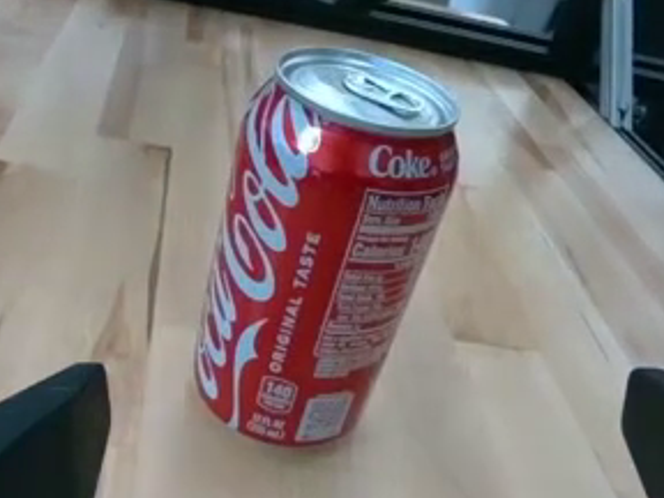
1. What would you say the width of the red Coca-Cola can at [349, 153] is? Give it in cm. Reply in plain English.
Width-wise, the red Coca-Cola can at [349, 153] comes in at 6.2 cm.
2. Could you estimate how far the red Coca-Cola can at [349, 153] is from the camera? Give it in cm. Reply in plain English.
The red Coca-Cola can at [349, 153] appears at a camera distance of 19.8 cm.
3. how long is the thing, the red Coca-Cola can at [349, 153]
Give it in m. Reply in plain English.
In the real world, the longest dimension of the red Coca-Cola can at [349, 153] is about 0.131 m.
